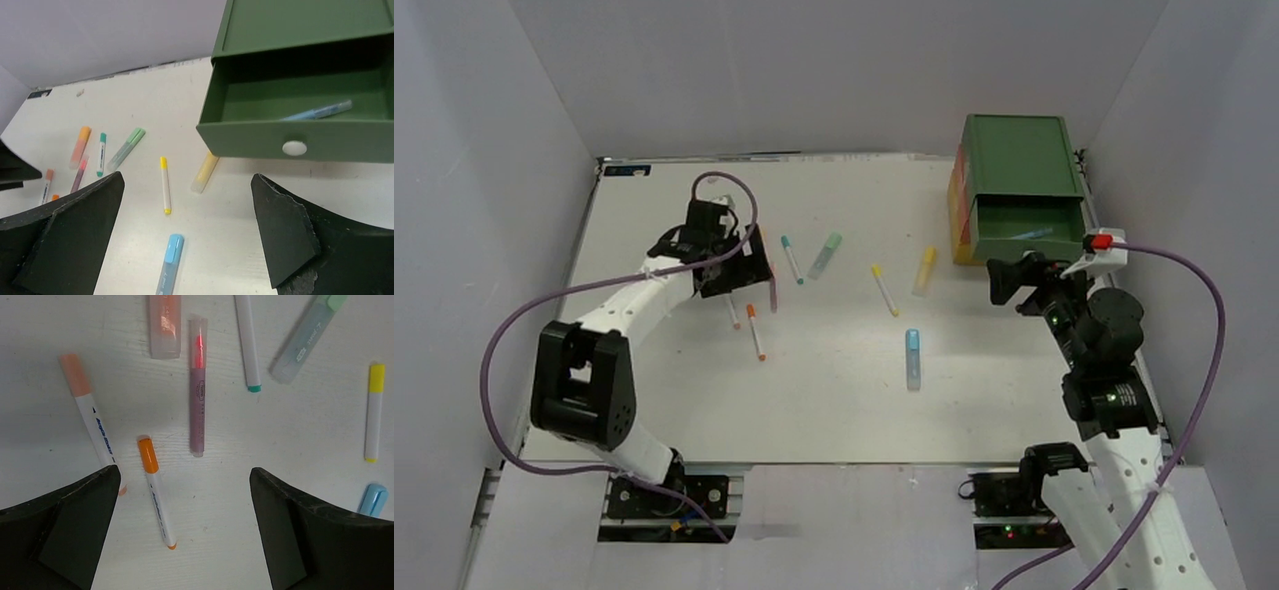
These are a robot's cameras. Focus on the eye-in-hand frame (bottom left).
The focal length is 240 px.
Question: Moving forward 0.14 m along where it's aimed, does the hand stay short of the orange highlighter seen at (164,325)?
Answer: No.

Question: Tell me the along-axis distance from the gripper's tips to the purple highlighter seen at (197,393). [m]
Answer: 0.087 m.

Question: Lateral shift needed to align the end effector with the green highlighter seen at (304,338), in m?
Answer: 0.107 m to the right.

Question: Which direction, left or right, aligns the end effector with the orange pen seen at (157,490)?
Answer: Left.

